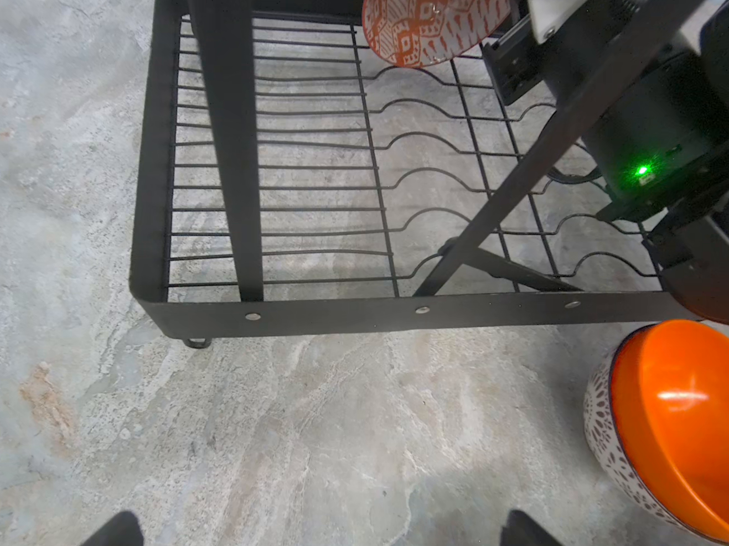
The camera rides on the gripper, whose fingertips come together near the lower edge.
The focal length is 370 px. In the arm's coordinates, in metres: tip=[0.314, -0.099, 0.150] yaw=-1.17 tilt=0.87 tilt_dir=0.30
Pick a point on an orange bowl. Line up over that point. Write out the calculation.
Orange bowl: at (715, 439)
Going straight down, the gripper lands at: (291, 505)
Gap right in the image: about 0.263 m
Gap up in the image: about 0.033 m
Image right, in the arm's axes = (cos(yaw), sin(yaw)) = (cos(-1.17), sin(-1.17)) = (0.390, -0.921)
Image up, in the arm's axes = (-sin(yaw), cos(yaw)) = (0.921, 0.390)
Move = gap right * image right + gap up * image up = 0.263 * (0.390, -0.921) + 0.033 * (0.921, 0.390) = (0.133, -0.229) m
Target = tip + move = (0.314, -0.099) + (0.133, -0.229) = (0.447, -0.328) m
Distance to move = sqrt(0.133^2 + (-0.229)^2) = 0.265 m
Lined up before moving (within 0.02 m)? 0.265 >= 0.02, so no
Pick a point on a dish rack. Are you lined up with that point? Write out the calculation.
Dish rack: at (320, 165)
Going straight down, the gripper lands at: (291, 505)
Gap right in the image: about 0.018 m
Gap up in the image: about 0.236 m
Image right, in the arm's axes = (cos(yaw), sin(yaw)) = (cos(-1.17), sin(-1.17)) = (0.390, -0.921)
Image up, in the arm's axes = (-sin(yaw), cos(yaw)) = (0.921, 0.390)
Move = gap right * image right + gap up * image up = 0.018 * (0.390, -0.921) + 0.236 * (0.921, 0.390) = (0.224, 0.075) m
Target = tip + move = (0.314, -0.099) + (0.224, 0.075) = (0.538, -0.024) m
Distance to move = sqrt(0.224^2 + 0.075^2) = 0.236 m
Lined up (within 0.02 m)? 0.236 >= 0.02, so no
